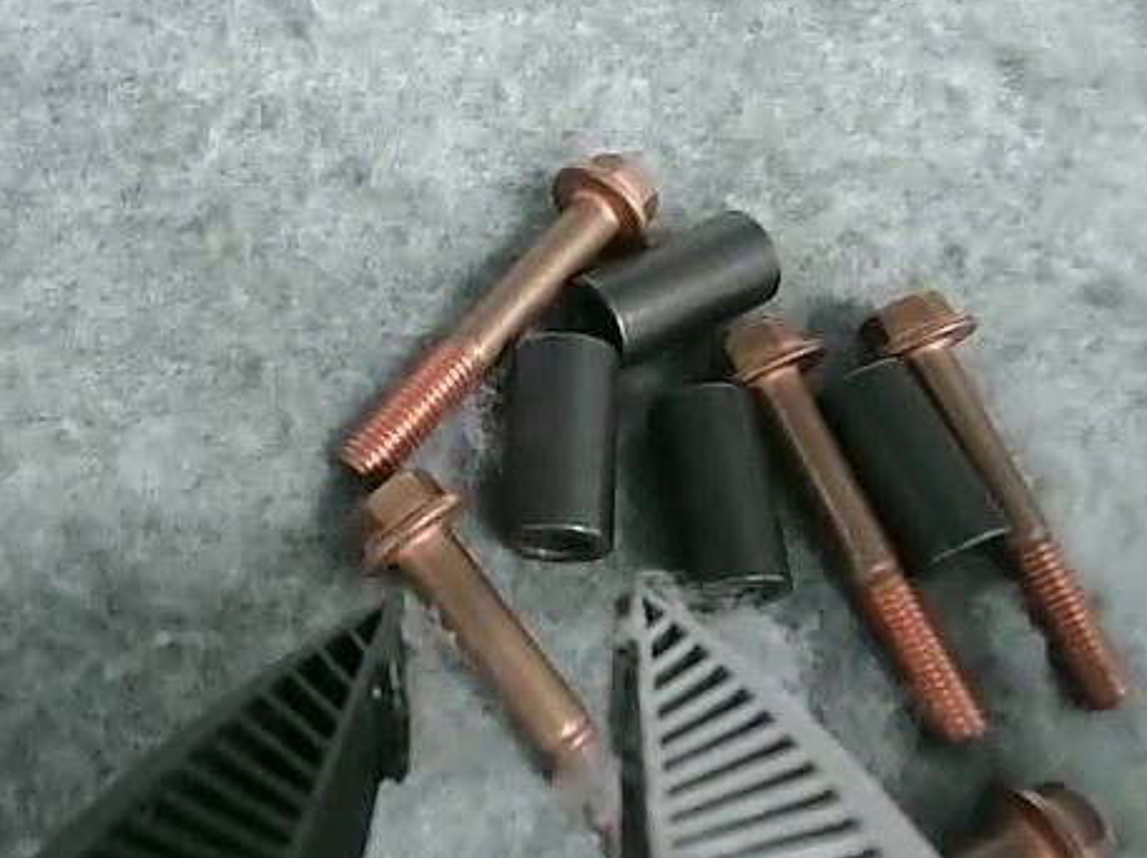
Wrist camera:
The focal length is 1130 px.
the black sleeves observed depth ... 172 mm.
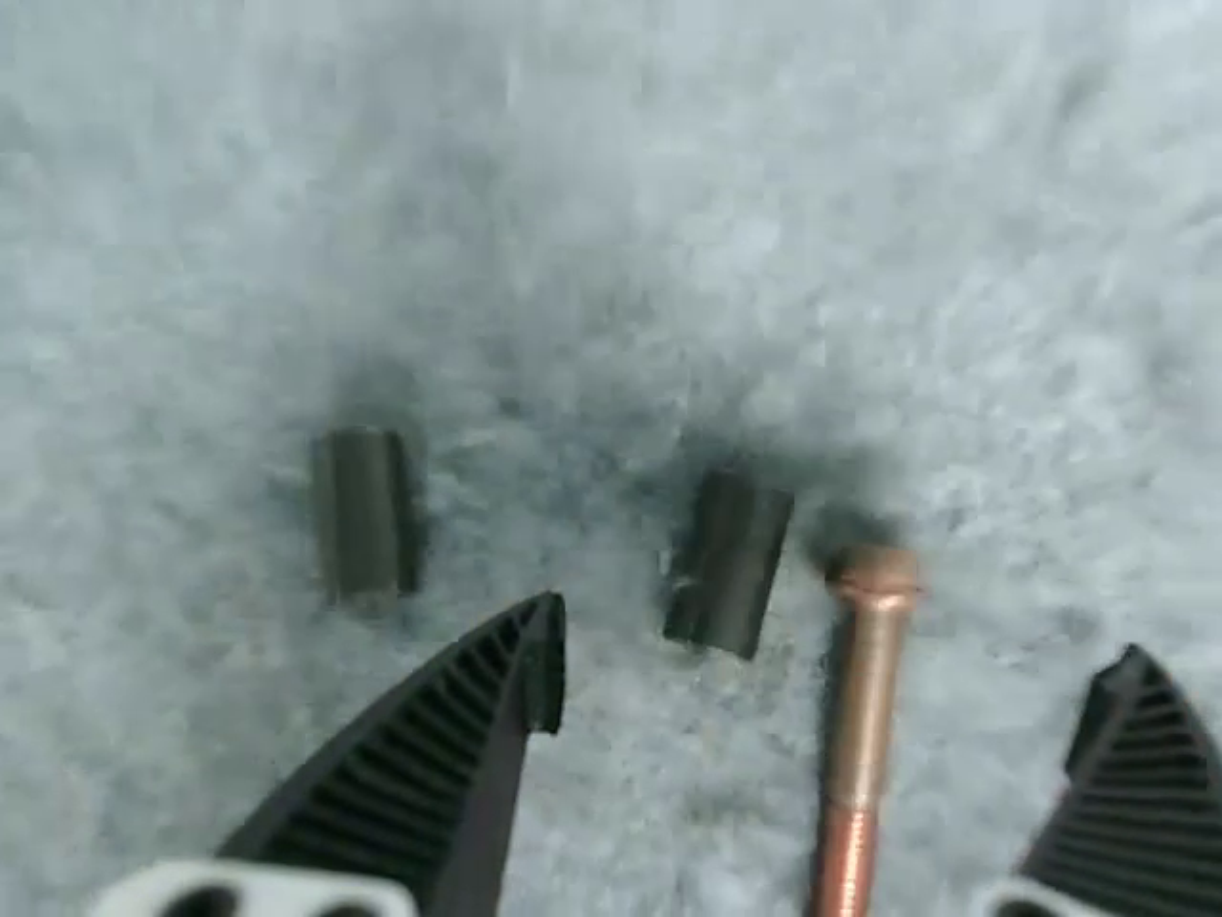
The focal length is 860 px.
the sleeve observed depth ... 157 mm.
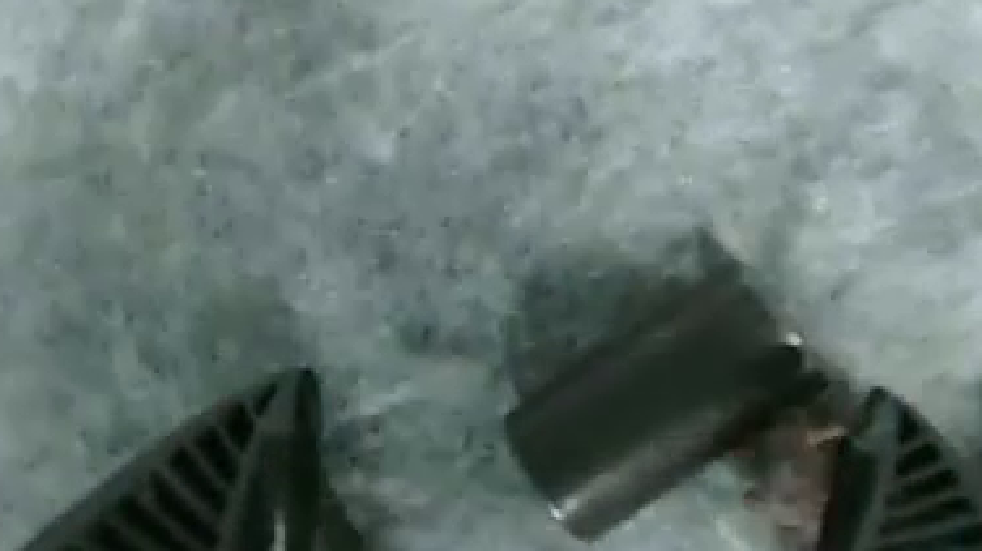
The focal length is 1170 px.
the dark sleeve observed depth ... 128 mm.
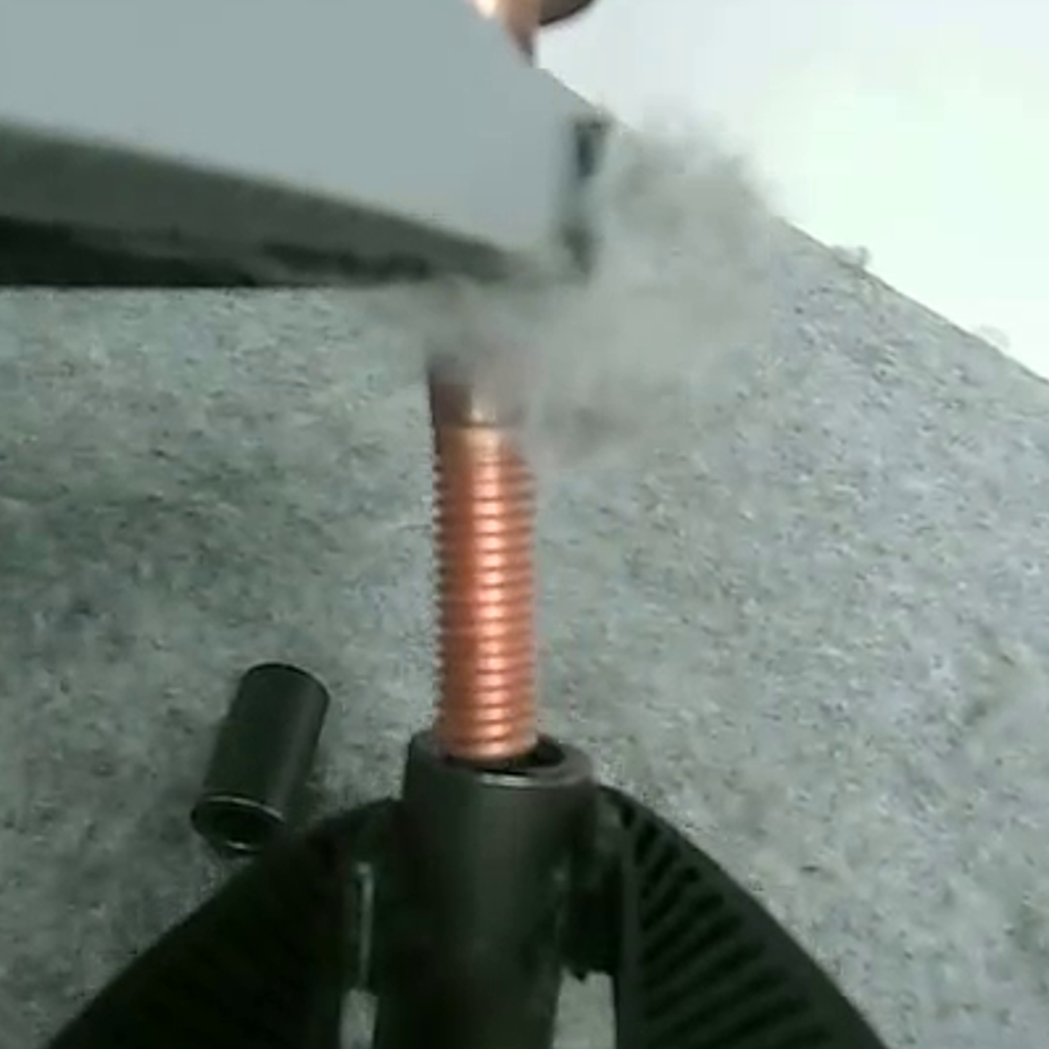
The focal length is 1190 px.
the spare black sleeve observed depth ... 211 mm.
